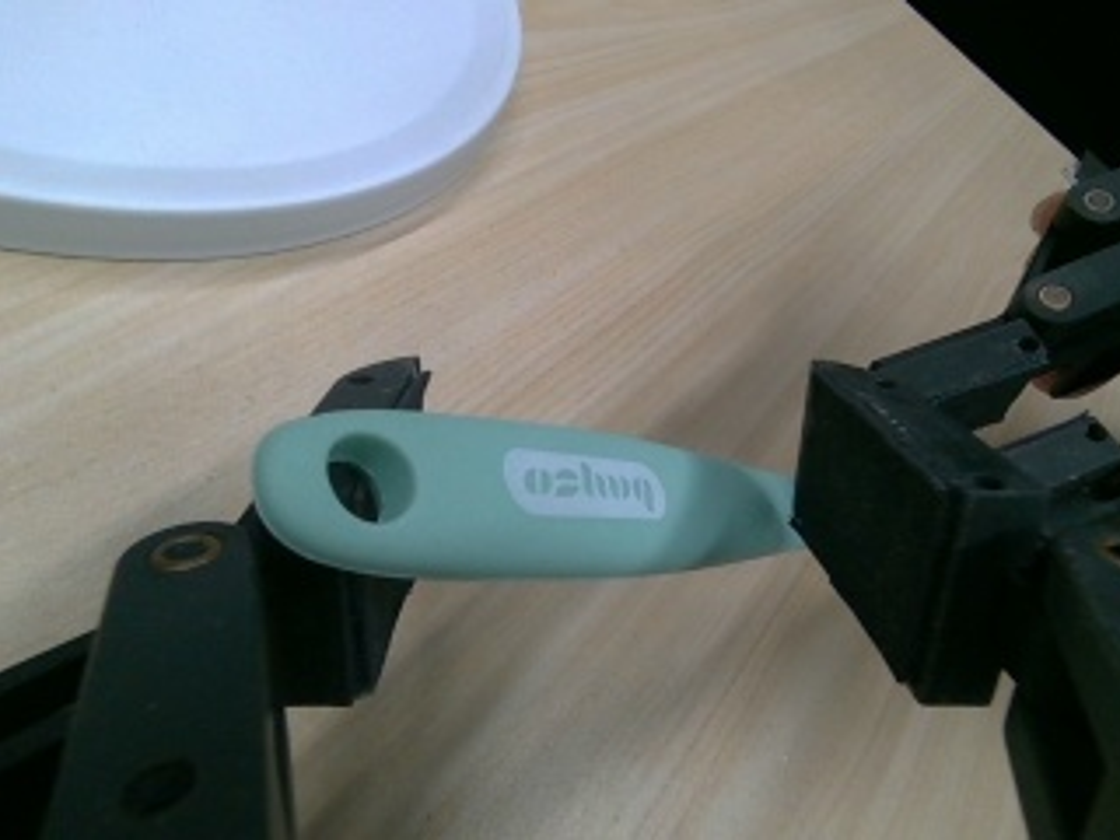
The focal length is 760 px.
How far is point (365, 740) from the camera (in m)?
0.112
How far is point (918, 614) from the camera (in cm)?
7.8
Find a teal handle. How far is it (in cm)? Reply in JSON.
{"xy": [512, 498], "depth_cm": 7.9}
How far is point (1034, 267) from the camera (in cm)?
13.2
